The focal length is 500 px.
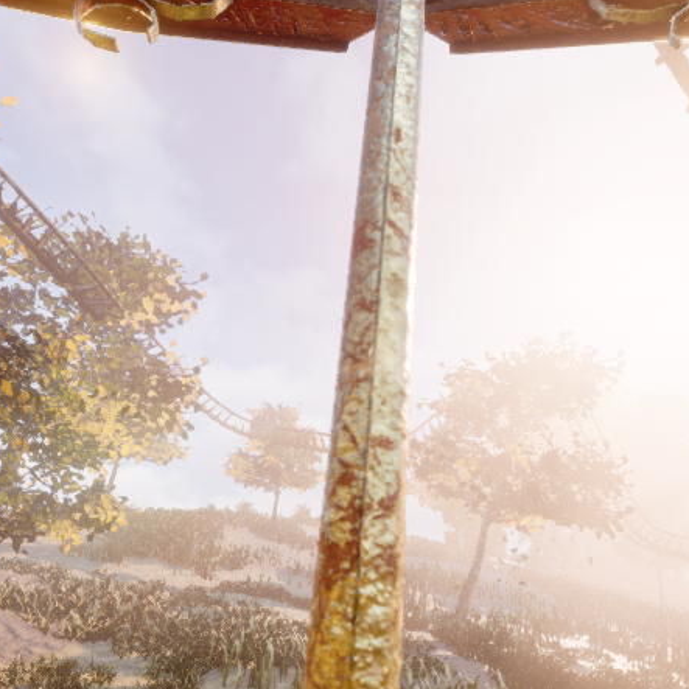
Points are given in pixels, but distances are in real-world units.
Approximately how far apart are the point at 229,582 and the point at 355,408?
29969 mm

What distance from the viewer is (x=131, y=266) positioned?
29.6 metres

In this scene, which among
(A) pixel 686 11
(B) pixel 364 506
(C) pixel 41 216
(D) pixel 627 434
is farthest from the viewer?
(D) pixel 627 434

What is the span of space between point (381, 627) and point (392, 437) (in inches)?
8.0

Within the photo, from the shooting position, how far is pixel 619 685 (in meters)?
17.8

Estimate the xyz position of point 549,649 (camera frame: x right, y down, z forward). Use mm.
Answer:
(9761, 14631, 22876)

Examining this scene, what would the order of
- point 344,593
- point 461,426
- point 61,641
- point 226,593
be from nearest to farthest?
1. point 344,593
2. point 61,641
3. point 226,593
4. point 461,426

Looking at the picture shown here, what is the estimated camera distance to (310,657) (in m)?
0.49

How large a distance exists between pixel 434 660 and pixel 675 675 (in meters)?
12.7

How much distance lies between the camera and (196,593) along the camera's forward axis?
2306 cm

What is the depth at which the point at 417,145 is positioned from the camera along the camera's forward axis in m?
0.88

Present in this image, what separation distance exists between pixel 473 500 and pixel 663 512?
34.9 meters

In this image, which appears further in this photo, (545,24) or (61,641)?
(61,641)

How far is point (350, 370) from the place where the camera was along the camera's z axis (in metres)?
0.63

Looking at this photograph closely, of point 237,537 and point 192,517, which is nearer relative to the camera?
point 237,537

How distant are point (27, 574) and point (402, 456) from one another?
89.7 feet

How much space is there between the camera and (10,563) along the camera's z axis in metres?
22.8

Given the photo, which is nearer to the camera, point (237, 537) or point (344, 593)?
point (344, 593)

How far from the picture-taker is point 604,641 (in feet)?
81.9

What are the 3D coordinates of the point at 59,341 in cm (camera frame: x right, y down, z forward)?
(-683, -1, 1177)

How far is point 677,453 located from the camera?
73.1 m

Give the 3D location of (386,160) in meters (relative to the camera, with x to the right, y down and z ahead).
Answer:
(0.06, -0.28, 0.81)

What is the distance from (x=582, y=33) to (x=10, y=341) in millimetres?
13329
